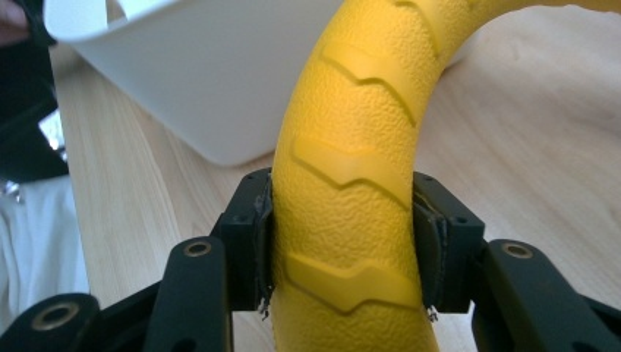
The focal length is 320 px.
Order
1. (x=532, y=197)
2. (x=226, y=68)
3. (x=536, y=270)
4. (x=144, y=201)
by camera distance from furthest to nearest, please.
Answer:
1. (x=144, y=201)
2. (x=532, y=197)
3. (x=226, y=68)
4. (x=536, y=270)

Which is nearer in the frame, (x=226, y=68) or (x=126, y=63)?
(x=126, y=63)

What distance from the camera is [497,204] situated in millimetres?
200

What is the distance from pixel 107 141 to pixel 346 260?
33.1 cm

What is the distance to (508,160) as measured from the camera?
209mm

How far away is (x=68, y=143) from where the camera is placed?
334 millimetres

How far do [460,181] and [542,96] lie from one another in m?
0.086

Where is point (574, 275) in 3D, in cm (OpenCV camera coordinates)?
(14.7, 5.5, 17.6)

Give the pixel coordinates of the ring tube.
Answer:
(352, 204)

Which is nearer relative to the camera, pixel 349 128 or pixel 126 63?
pixel 349 128

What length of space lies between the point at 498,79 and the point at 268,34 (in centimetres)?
17.6

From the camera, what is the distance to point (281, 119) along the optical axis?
0.227 m

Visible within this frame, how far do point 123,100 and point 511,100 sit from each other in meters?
0.363

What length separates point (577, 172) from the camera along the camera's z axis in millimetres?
195

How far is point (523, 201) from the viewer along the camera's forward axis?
197 millimetres

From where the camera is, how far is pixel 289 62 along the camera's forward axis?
186 millimetres

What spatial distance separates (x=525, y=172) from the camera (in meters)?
0.204

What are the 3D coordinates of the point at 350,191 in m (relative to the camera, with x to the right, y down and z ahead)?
(0.009, 0.004, 0.072)
